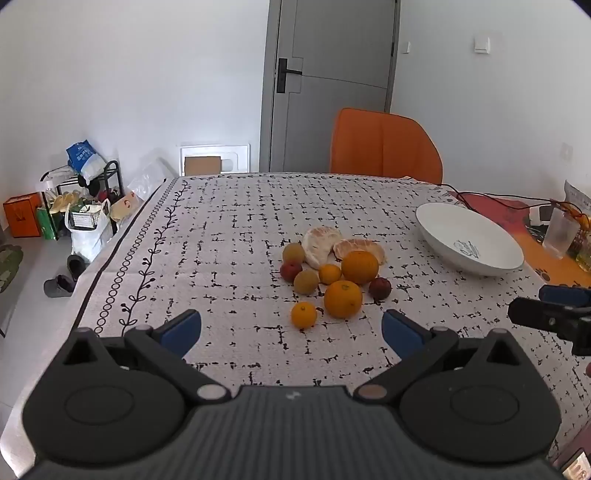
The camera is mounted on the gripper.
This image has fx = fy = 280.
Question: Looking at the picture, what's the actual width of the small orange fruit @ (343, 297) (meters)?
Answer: About 0.037 meters, judging by the image.

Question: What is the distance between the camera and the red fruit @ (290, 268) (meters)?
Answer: 0.305 meters from the camera.

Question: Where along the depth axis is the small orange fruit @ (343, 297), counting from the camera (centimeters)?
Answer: Roughly 25.6 centimeters from the viewpoint.

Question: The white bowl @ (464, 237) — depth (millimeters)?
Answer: Its depth is about 427 millimeters.

